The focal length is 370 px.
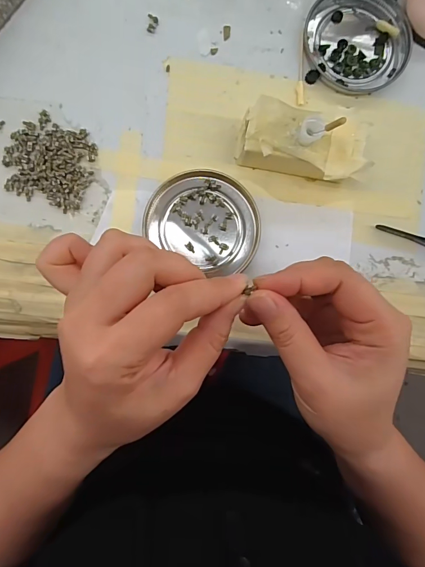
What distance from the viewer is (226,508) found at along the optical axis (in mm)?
232

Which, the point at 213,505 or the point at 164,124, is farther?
the point at 164,124

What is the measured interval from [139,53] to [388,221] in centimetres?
21.8

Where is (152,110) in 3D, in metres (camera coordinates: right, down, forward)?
(-0.043, -0.125, 0.263)

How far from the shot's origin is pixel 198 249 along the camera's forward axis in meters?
0.264

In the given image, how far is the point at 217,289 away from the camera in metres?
0.180

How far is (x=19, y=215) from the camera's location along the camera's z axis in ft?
0.849

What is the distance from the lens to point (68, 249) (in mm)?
191

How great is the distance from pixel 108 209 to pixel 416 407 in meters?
1.092

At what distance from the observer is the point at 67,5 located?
10.28 inches

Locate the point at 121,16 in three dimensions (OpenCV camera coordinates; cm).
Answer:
(-6.7, -19.5, 26.3)

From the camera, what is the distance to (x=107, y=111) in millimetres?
263

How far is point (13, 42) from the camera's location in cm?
25.8

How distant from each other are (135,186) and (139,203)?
0.012 metres

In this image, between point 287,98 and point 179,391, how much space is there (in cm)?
21.6

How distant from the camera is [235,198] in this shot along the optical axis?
266 millimetres

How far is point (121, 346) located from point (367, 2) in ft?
0.998

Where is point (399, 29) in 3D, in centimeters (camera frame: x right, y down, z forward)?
(14.2, -19.2, 27.0)

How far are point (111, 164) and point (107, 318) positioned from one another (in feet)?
0.466

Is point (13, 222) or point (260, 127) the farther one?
point (13, 222)
